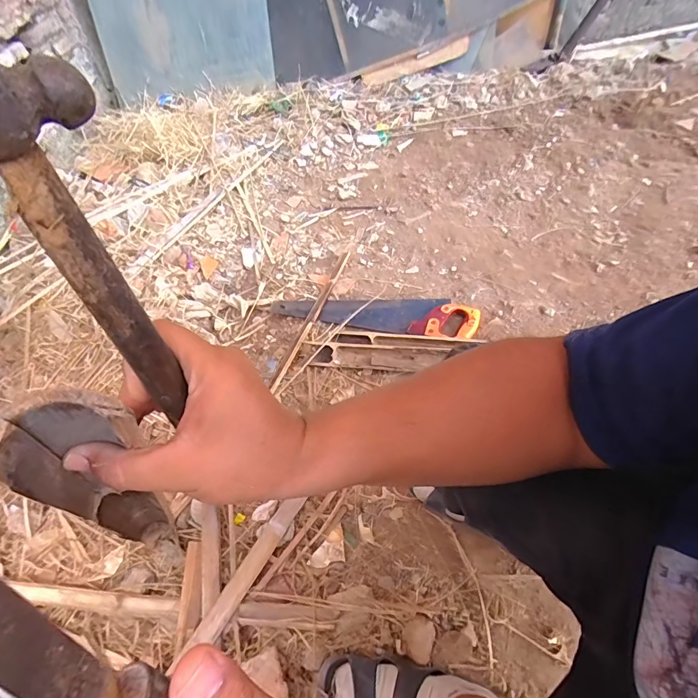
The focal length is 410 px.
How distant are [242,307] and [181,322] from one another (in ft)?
0.527

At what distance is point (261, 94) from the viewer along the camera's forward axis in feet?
6.173

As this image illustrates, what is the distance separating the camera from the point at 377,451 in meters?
0.263

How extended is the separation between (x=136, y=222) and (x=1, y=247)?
18.94 inches

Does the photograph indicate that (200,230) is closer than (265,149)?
Yes

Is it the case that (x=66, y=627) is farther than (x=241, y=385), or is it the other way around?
(x=66, y=627)

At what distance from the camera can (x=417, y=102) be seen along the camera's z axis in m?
1.826

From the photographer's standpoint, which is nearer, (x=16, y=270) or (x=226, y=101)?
(x=16, y=270)

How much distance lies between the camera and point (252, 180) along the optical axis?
5.060 feet

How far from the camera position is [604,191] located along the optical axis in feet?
4.560

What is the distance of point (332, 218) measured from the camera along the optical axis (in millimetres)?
1375

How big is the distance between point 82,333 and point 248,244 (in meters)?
0.526

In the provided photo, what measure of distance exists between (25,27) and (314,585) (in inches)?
90.60

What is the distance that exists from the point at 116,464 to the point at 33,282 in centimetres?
127.5

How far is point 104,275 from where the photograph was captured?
16.7 cm

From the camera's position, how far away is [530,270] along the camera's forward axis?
1148mm

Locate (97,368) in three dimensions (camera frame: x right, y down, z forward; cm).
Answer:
(-59.2, 4.5, 96.0)

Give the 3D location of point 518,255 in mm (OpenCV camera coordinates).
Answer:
(494, -274, 1189)

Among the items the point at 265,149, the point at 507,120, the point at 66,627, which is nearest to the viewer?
the point at 66,627

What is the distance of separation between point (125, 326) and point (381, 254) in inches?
42.76

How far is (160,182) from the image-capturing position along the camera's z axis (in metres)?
1.467

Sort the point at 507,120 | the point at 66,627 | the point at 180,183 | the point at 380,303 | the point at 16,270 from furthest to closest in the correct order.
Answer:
the point at 507,120, the point at 180,183, the point at 16,270, the point at 380,303, the point at 66,627

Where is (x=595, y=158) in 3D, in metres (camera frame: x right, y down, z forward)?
(0.928, -0.717, 1.535)
